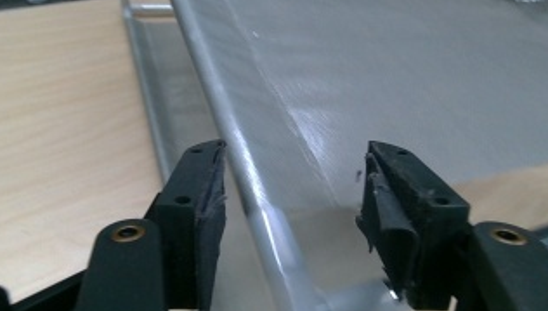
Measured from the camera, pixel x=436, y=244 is 3 inches away.
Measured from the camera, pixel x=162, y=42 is 18 inches away.
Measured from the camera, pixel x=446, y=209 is 3 inches away.
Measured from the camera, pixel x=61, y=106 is 14 inches away.
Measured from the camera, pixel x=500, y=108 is 9 inches away.
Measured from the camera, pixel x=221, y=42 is 7 inches away.
